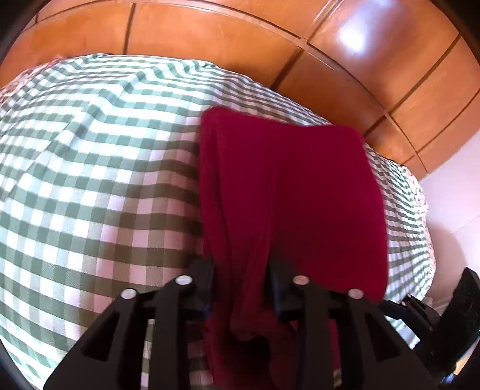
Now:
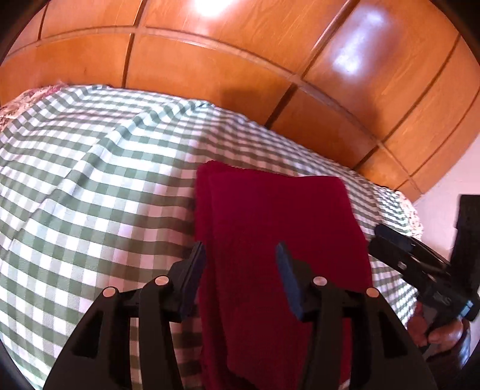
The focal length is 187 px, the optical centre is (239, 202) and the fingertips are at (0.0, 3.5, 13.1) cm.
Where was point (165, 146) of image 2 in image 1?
[168, 96]
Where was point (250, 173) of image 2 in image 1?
[260, 121]
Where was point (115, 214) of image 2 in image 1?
[114, 161]
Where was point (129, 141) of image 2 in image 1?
[131, 94]
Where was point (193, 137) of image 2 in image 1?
[197, 90]
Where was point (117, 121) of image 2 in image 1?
[119, 79]
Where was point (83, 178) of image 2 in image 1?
[82, 129]
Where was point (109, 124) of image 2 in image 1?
[110, 81]
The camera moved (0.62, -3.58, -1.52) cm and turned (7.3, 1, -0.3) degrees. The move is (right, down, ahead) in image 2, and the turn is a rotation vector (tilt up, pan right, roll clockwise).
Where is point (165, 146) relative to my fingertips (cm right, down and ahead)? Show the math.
In image 1: (168, 96)
Lens distortion: too large to triangulate
Depth ≈ 23.9 cm
Right of the camera ≈ -10.5 cm
Down from the camera ≈ -7.9 cm
Offset = (right, down, depth) − fingertips = (-10.5, -7.9, 23.9) − (0.0, 3.5, 13.1) = (-10.5, -11.4, 10.8) cm
Is that point where the fingertips would close? no
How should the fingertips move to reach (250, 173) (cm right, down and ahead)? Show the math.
In image 1: (260, 121)
Lens distortion: too large to triangulate
Depth ≈ 21.5 cm
Right of the camera = (x − centre x) × depth ÷ focal length = (250 − 239) × 21.5 ÷ 187 = 1.3 cm
Down from the camera = (y − centre y) × depth ÷ focal length = (173 − 202) × 21.5 ÷ 187 = -3.3 cm
Offset = (right, down, depth) − fingertips = (1.3, -3.3, 21.5) − (0.0, 3.5, 13.1) = (1.3, -6.8, 8.4) cm
Is that point where the fingertips would close? no
